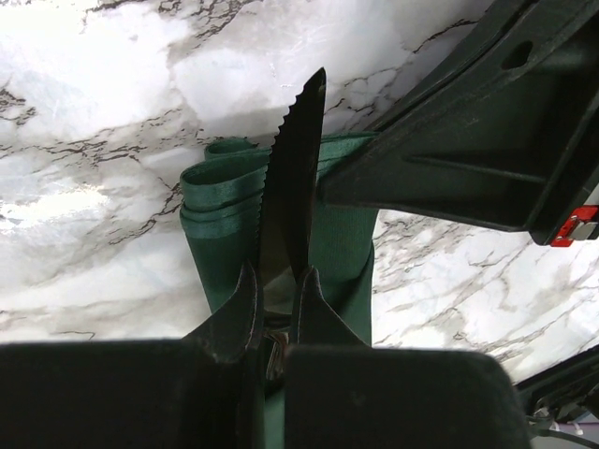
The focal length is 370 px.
**Question:** From the camera's point of view, is the spot at (0, 222) more than 3.2 inches away? Answer yes or no.
**Answer:** yes

**Question:** What is the depth value of the spot at (109, 149)?
**Answer:** Looks like 5.4 inches.

**Question:** Give an estimate of the distance between the spot at (0, 222) and the spot at (249, 188).
**Answer:** Straight line: 3.7 inches.

**Question:** Which sits further from the lens, the spot at (523, 197) or the spot at (141, 335)?
**Answer:** The spot at (141, 335) is further away.

**Question:** What distance separates the spot at (151, 240) from the camera?
**Answer:** Roughly 6.3 inches.

**Question:** Guess how far the spot at (71, 104) is from the lens.
**Answer:** I'd estimate 4.9 inches.

**Question:** What's the depth to the spot at (249, 188)?
**Answer:** It's roughly 5.1 inches from the lens.

**Question:** How far off is the spot at (151, 240) from the spot at (523, 197)?
**Answer:** Estimated: 6.0 inches.

